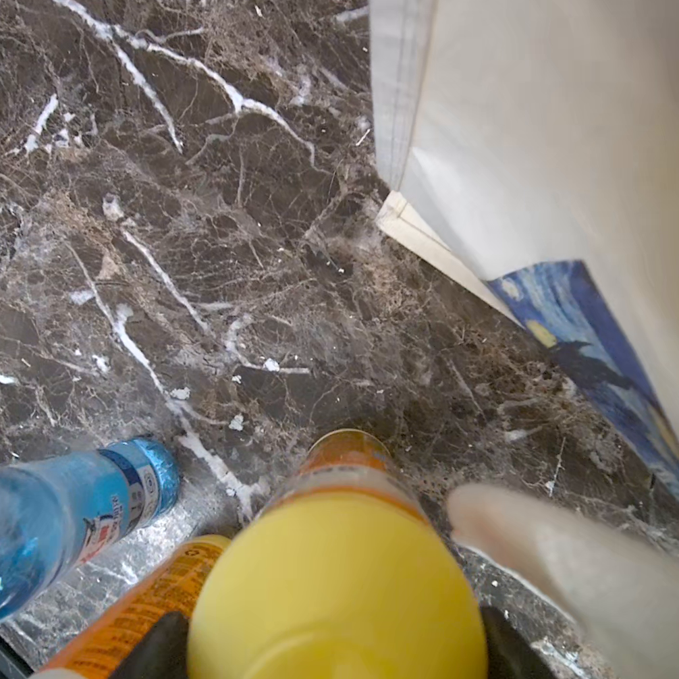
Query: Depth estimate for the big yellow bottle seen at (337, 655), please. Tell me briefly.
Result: Close to 2.7 inches.
